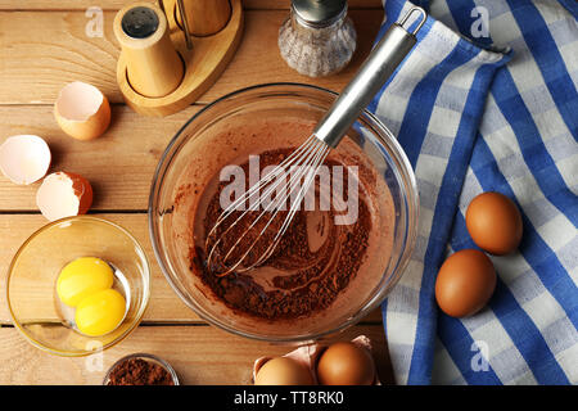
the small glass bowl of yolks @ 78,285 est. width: 11.8 centimetres
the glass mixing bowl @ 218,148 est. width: 21.3 centimetres
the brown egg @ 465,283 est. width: 4.4 centimetres
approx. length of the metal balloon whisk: 26.4 centimetres
